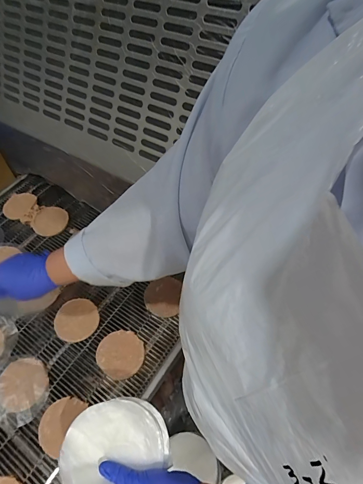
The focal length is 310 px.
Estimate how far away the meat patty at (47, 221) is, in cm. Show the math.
Endpoints: (30, 223), (68, 223)
True size ≈ 9.2 cm
Apparent size = 68 - 30 = 38 px
Depth = focal length × true size / apparent size = 310 × 9.2 / 38 = 75.1 cm
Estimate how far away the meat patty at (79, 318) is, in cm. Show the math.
Endpoints: (53, 320), (99, 320)
True size ≈ 9.0 cm
Apparent size = 99 - 53 = 46 px
Depth = focal length × true size / apparent size = 310 × 9.0 / 46 = 60.7 cm
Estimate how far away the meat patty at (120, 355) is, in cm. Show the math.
Endpoints: (120, 330), (120, 380)
True size ≈ 9.2 cm
Apparent size = 380 - 330 = 50 px
Depth = focal length × true size / apparent size = 310 × 9.2 / 50 = 57.0 cm
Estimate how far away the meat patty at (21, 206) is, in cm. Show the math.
Endpoints: (3, 205), (36, 205)
True size ≈ 8.2 cm
Apparent size = 36 - 3 = 33 px
Depth = focal length × true size / apparent size = 310 × 8.2 / 33 = 77.0 cm
